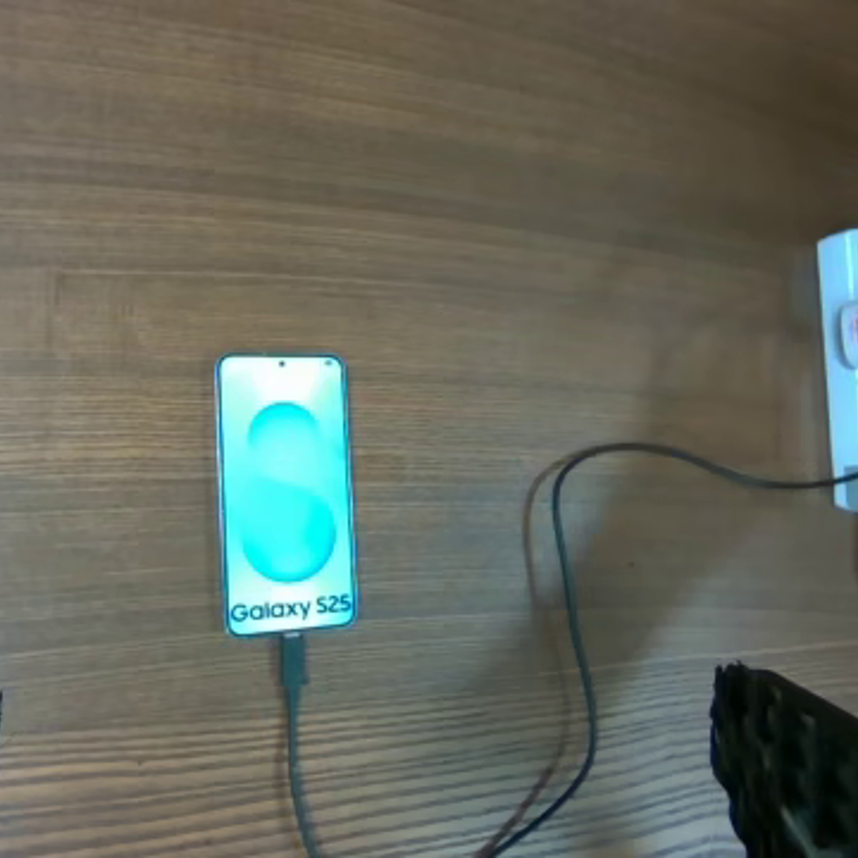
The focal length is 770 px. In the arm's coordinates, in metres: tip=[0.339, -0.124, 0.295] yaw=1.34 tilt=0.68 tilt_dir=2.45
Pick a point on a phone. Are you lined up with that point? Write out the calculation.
Phone: at (284, 432)
Where the gripper would land if lowered vertically: (151, 580)
Error right in the image ≈ 0.064 m
Error up in the image ≈ 0.078 m
Image right, in the arm's axes = (cos(yaw), sin(yaw)) = (cos(1.34), sin(1.34)) = (0.229, 0.973)
Image up, in the arm's axes = (-sin(yaw), cos(yaw)) = (-0.973, 0.229)
Move = error right × image right + error up × image up = 0.064 × (0.229, 0.973) + 0.078 × (-0.973, 0.229) = (-0.061, 0.080) m
Target = tip + move = (0.339, -0.124) + (-0.061, 0.080) = (0.278, -0.044) m
Length of the move = √((-0.061)² + 0.080²) = 0.101 m
Lined up (within 0.02 m)? 0.101 ≥ 0.02, so no
